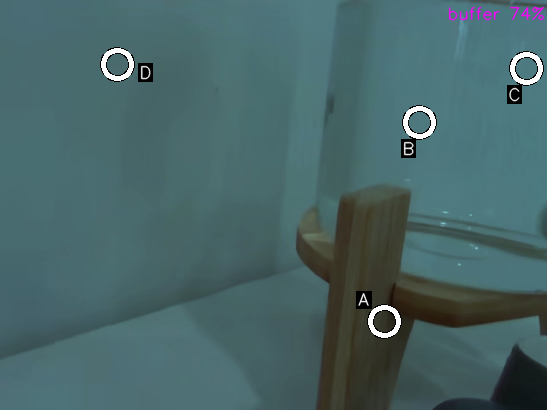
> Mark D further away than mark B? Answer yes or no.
yes
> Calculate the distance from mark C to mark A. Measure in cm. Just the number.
11.6
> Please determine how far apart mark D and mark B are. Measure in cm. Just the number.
20.1
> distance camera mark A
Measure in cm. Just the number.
22.2
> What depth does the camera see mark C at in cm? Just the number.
20.5
